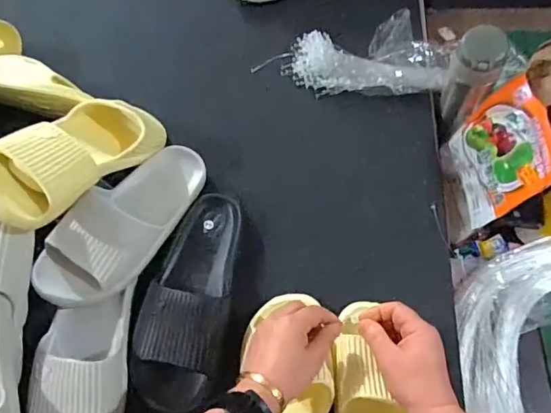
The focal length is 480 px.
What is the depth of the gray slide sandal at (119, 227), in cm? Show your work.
Endpoints: (186, 146), (52, 303)
Actual span: about 26.1 cm
Span in the image = sqrt((186 - 52)^2 + (303 - 146)^2) = 206 px
Distance from the camera = focal length * actual span / span in the image = 480 * 26.1 / 206 = 60.8 cm
